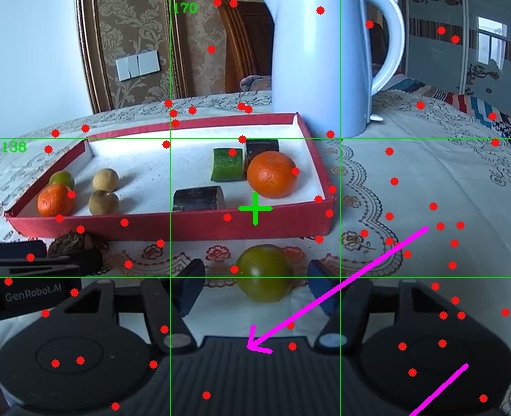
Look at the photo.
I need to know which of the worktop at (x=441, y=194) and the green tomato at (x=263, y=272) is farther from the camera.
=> worktop
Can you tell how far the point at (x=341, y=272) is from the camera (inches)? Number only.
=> 6.5
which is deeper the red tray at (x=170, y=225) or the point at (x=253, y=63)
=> point at (x=253, y=63)
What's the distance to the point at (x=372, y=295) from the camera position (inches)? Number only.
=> 3.1
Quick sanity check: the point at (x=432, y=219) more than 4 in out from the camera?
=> yes
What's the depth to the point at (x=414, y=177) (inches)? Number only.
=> 9.8
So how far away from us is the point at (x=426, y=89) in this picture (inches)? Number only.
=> 62.6
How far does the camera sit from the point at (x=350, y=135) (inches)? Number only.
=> 13.6
